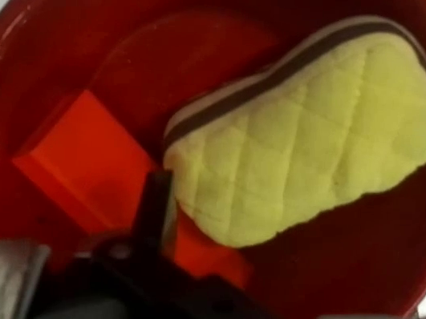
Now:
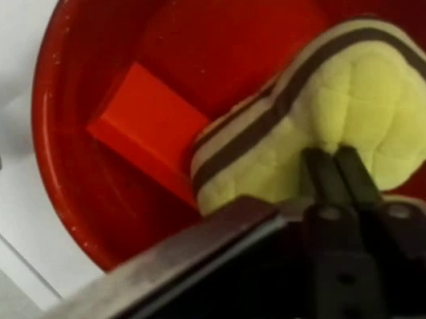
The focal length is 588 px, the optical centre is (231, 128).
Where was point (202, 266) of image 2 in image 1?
on the gripper
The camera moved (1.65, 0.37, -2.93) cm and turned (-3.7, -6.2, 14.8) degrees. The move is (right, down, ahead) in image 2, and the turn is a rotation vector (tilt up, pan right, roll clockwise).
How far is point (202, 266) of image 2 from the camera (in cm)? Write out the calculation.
Same point in image 1: it moves with the camera, so can't triangulate
Estimated depth ≈ 10.7 cm
